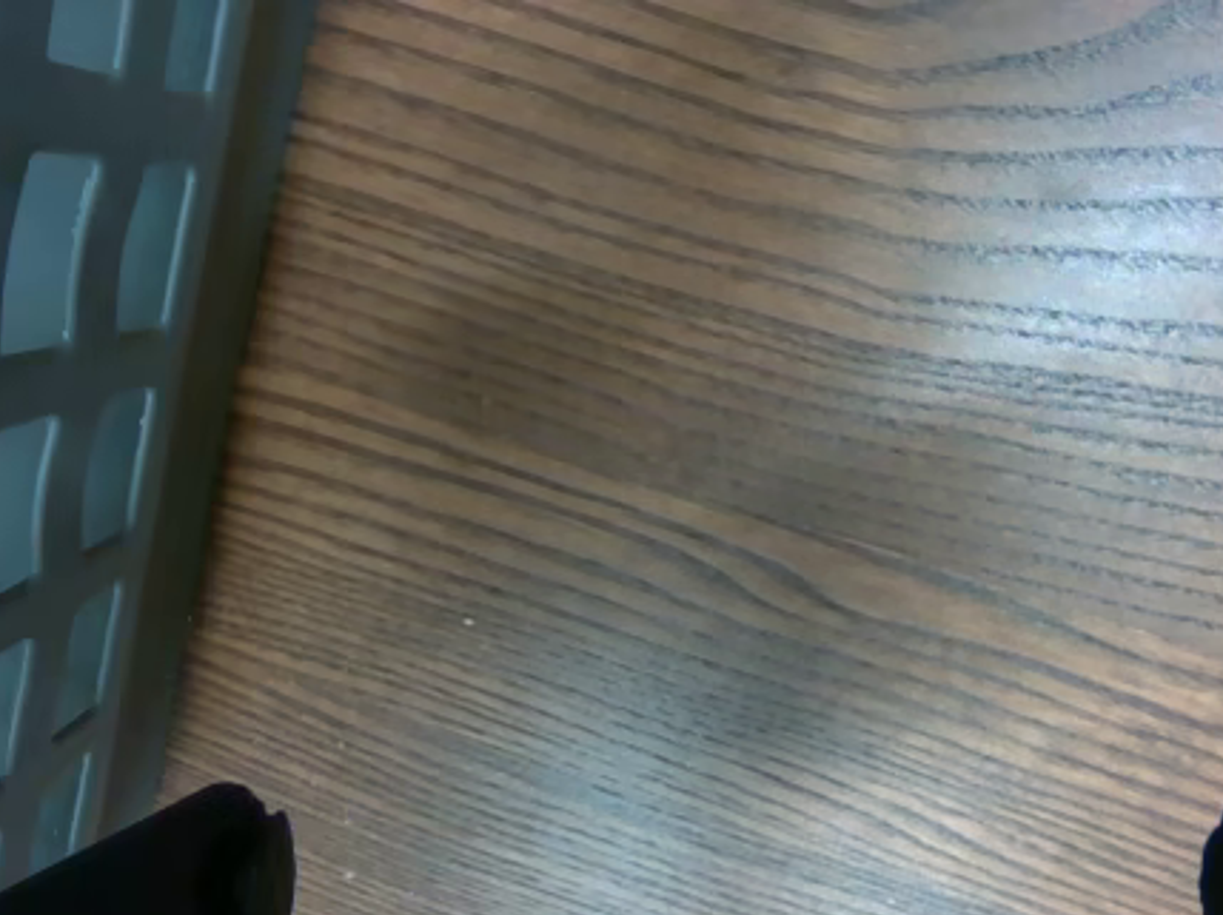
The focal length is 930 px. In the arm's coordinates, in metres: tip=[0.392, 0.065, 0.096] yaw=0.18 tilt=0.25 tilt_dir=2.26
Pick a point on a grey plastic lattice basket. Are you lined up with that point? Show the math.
Grey plastic lattice basket: at (44, 138)
Where the gripper would land: (771, 560)
Offset right in the image ≈ -0.082 m
Offset up in the image ≈ 0.072 m
Image right, in the arm's axes = (cos(yaw), sin(yaw)) = (cos(0.18), sin(0.18)) = (0.984, 0.179)
Image up, in the arm's axes = (-sin(yaw), cos(yaw)) = (-0.179, 0.984)
Move = offset right × image right + offset up × image up = -0.082 × (0.984, 0.179) + 0.072 × (-0.179, 0.984) = (-0.094, 0.056) m
Target = tip + move = (0.392, 0.065) + (-0.094, 0.056) = (0.298, 0.121) m
Distance to move = √((-0.094)² + 0.056²) = 0.109 m
Lined up (within 0.02 m)? 0.109 ≥ 0.02, so no
